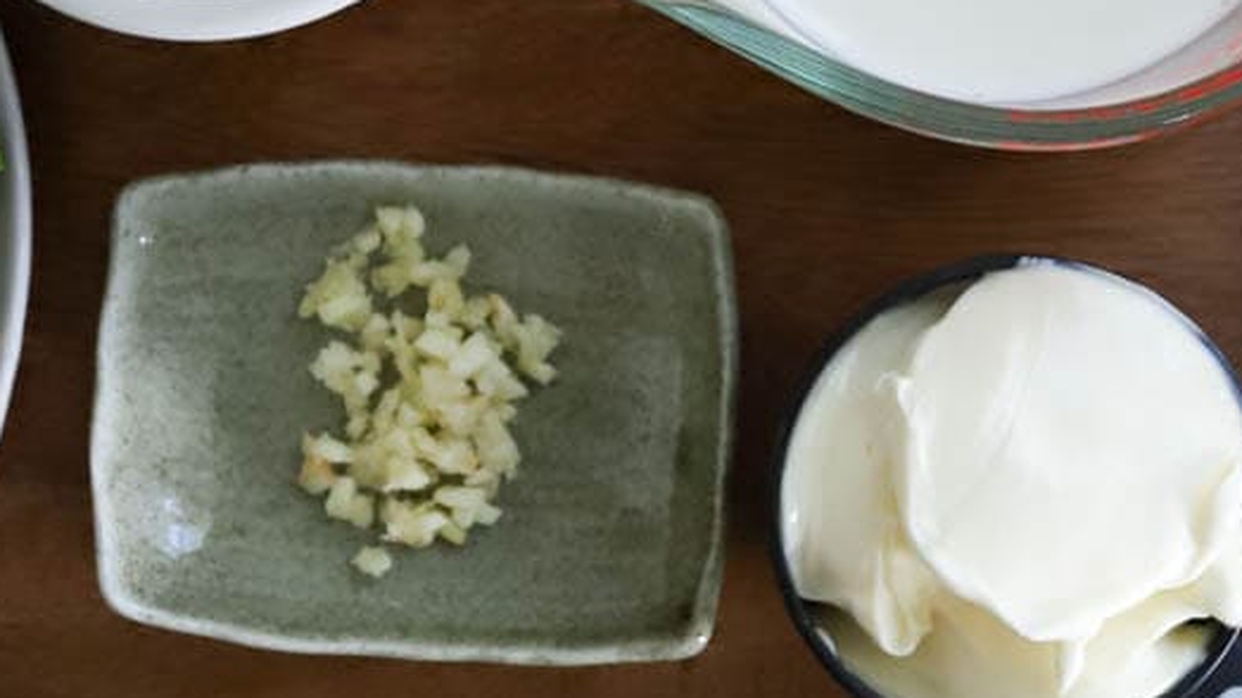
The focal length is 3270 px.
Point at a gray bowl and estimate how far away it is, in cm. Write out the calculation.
Position in the image: (255, 407)
Edge pixels: (91, 407), (725, 428)
Apparent size = sqrt((725 - 91)^2 + (428 - 407)^2) = 634 px
True size: about 10.8 cm
Depth = focal length * true size / apparent size = 3270 * 10.8 / 634 = 55.7 cm
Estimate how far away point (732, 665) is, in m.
0.56
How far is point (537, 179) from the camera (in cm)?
55.4
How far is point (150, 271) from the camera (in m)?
0.56
